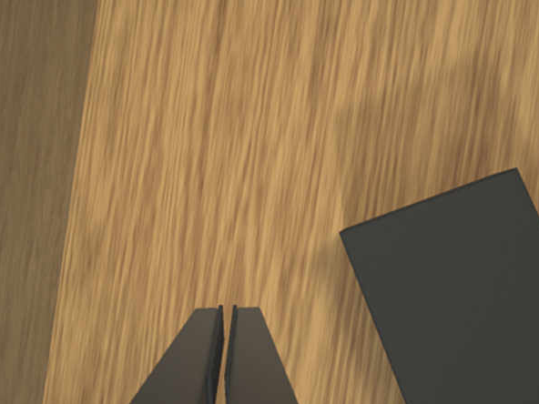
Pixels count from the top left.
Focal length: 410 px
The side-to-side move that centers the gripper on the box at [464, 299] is 0.086 metres to the right.
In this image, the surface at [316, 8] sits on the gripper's right.
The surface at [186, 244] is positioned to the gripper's left.
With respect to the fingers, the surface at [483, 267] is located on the right.
